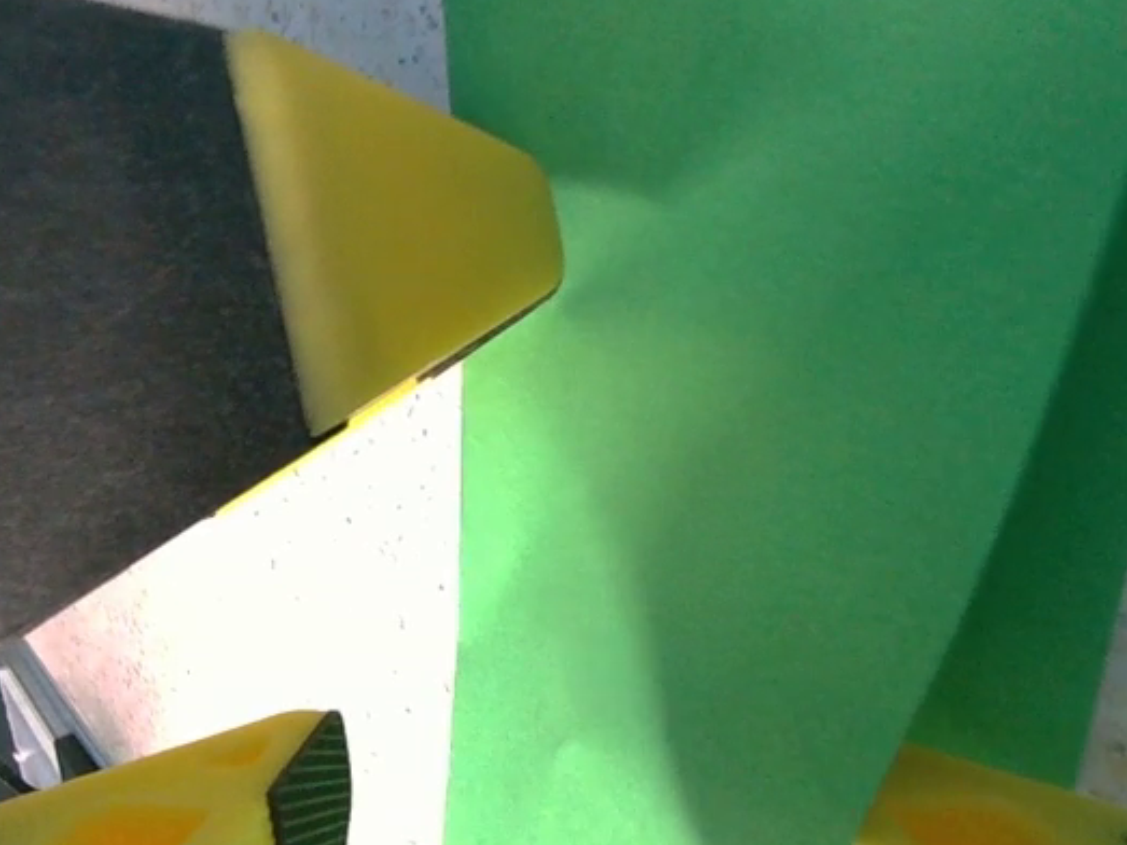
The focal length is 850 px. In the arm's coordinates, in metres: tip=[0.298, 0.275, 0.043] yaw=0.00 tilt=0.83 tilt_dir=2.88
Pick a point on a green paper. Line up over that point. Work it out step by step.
Green paper: pixel (841, 143)
Going straight down, the gripper lands at: (711, 647)
Error right in the image ≈ 0.014 m
Error up in the image ≈ 0.064 m
Image right, in the arm's axes = (cos(yaw), sin(yaw)) = (cos(0.00), sin(0.00)) = (1.000, 0.000)
Image up, in the arm's axes = (-sin(yaw), cos(yaw)) = (0.000, 1.000)
Move = error right * image right + error up * image up = 0.014 * (1.000, 0.000) + 0.064 * (0.000, 1.000) = (0.014, 0.064) m
Goal = tip + move = (0.298, 0.275) + (0.014, 0.064) = (0.312, 0.339) m
Length of the move = sqrt(0.014^2 + 0.064^2) = 0.066 m
Lined up already (within 0.02 m)? 0.066 >= 0.02, so no
